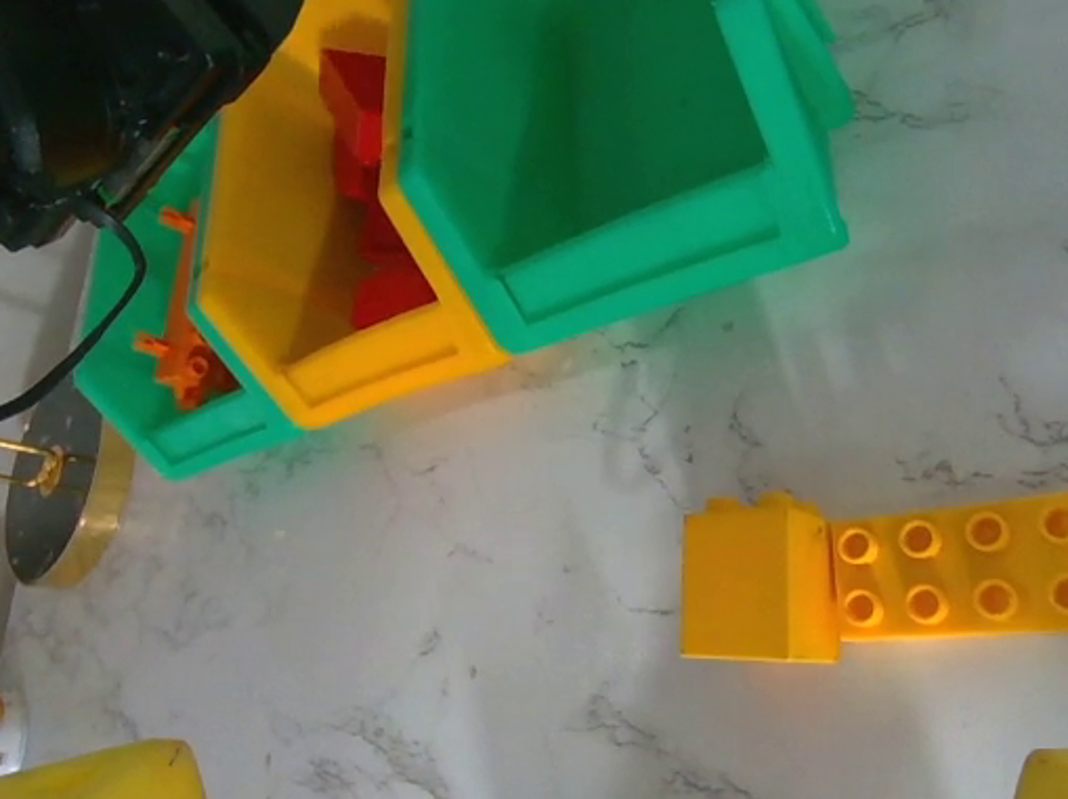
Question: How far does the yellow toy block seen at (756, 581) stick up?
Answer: Around 32 mm.

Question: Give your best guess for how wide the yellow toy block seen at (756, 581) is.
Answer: Around 38 mm.

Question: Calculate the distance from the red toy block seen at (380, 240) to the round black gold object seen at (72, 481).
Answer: Around 310 mm.

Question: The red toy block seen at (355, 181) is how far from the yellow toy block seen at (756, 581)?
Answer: Around 263 mm.

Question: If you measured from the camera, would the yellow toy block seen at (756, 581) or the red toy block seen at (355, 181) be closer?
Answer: The yellow toy block.

